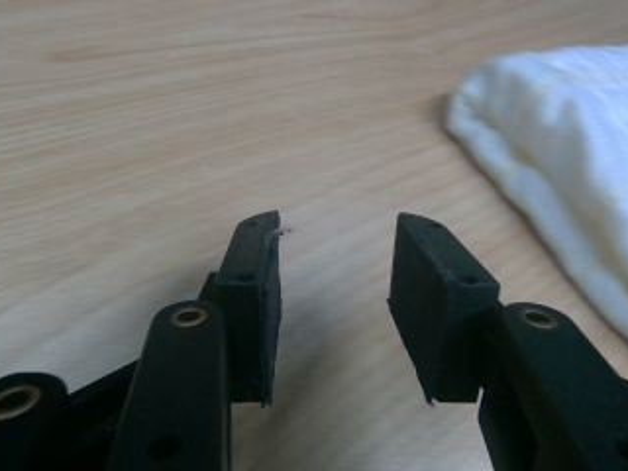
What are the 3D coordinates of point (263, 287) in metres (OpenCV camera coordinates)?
(-0.009, 0.009, 0.076)

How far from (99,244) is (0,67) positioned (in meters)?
0.09

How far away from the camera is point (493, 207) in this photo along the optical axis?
16.7cm

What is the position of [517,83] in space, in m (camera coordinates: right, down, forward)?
(0.076, -0.057, 0.163)

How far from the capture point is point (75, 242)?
0.397 feet

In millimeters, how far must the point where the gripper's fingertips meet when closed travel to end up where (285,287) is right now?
22

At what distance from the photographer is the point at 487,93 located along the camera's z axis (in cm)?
17.0

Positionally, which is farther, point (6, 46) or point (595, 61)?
point (595, 61)

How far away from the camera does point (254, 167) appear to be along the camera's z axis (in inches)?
5.97

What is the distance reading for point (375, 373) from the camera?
120 millimetres

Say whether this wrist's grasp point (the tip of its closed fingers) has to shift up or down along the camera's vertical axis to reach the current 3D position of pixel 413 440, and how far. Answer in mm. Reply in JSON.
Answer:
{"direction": "down", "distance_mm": 46}

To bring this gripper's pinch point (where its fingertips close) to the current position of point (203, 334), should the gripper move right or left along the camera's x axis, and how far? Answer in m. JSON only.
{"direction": "left", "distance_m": 0.023}

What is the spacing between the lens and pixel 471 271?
0.08 meters

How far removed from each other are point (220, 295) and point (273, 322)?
0.02 metres

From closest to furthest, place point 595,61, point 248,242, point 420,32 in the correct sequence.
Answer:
point 248,242, point 595,61, point 420,32

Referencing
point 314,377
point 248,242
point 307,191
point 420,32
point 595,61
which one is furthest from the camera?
point 420,32

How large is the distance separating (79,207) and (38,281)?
2.6 centimetres

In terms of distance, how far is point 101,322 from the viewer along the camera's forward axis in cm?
11.1

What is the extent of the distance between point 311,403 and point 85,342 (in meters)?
0.06

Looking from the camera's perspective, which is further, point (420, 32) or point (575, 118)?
point (420, 32)

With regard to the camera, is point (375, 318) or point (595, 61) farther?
point (595, 61)

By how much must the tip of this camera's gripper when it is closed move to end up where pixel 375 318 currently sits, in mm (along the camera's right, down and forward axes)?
(13, 18, 16)

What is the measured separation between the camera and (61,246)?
120 millimetres

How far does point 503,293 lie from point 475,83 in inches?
3.37

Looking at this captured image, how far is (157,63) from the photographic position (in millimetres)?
171

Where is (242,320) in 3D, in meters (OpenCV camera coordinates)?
(-0.013, 0.015, 0.075)

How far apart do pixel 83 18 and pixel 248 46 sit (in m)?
0.07
